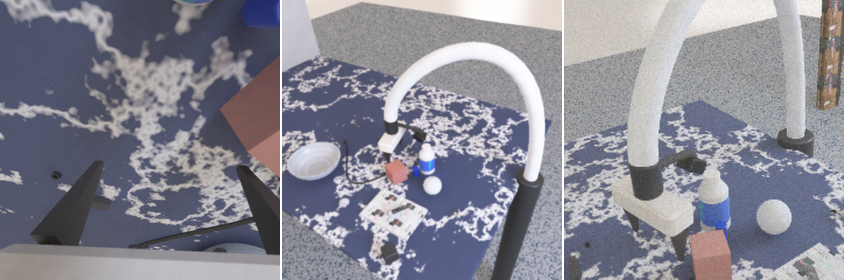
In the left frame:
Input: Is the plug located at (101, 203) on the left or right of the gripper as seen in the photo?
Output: Left, that's it.
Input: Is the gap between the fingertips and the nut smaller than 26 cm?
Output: yes
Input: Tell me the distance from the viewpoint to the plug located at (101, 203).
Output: Around 21.0 cm.
